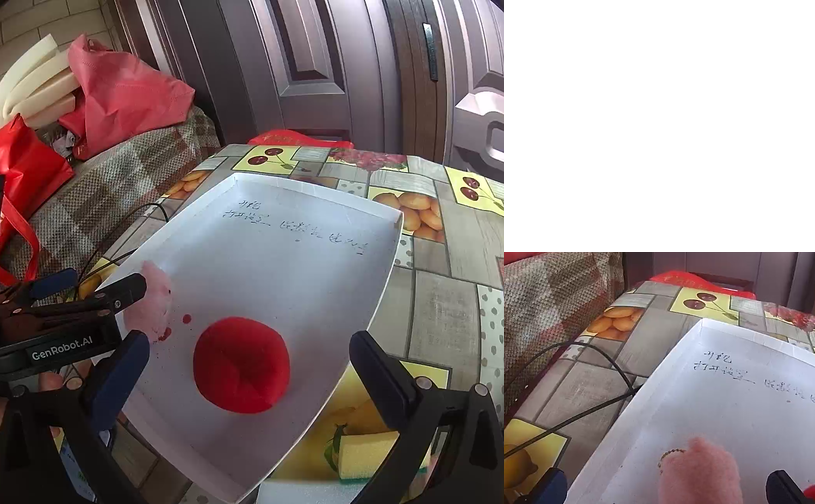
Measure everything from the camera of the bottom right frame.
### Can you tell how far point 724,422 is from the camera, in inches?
9.2 inches

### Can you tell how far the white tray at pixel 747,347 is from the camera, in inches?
12.0 inches

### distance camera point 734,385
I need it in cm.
27.4 centimetres

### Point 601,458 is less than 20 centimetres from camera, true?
Yes

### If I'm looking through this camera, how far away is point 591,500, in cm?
16.6 centimetres

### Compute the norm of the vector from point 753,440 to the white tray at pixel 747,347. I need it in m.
0.137 metres

